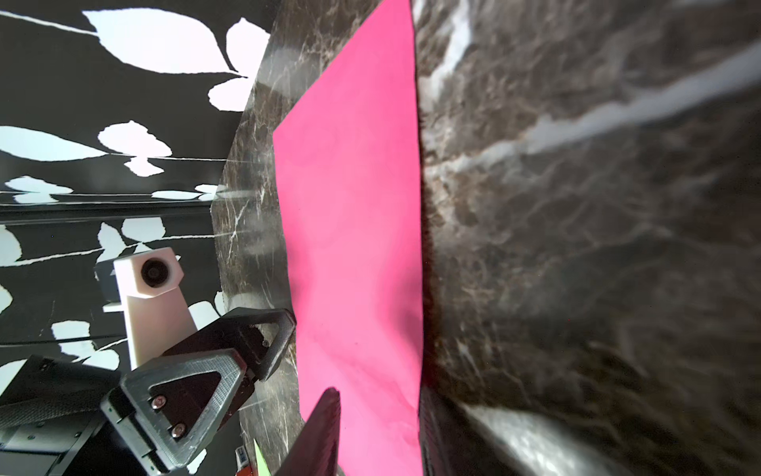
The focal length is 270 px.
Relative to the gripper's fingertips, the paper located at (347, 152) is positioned 1 inch to the left, 3 inches up and 2 inches forward.
